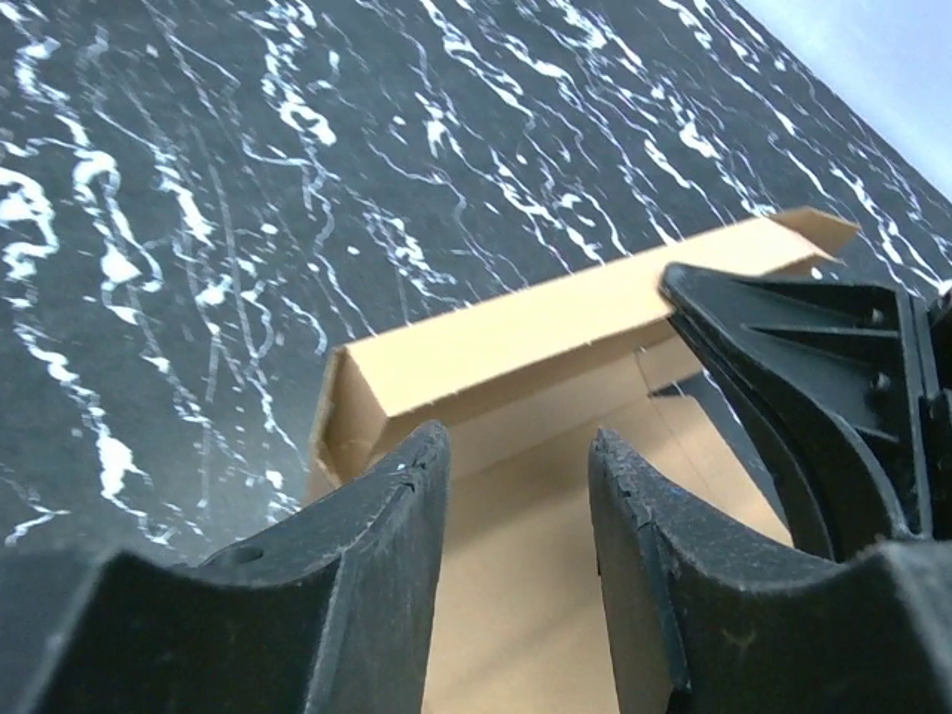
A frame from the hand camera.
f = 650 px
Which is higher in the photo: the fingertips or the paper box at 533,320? the paper box at 533,320
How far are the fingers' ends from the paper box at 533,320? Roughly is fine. around 7 cm
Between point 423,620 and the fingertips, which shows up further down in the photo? point 423,620
